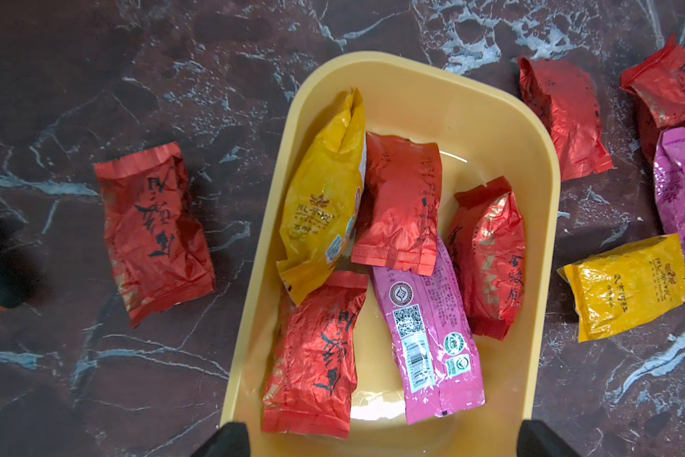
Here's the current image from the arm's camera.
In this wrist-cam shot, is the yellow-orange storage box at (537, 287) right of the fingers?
Yes.
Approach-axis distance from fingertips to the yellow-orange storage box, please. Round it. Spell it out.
Four inches.
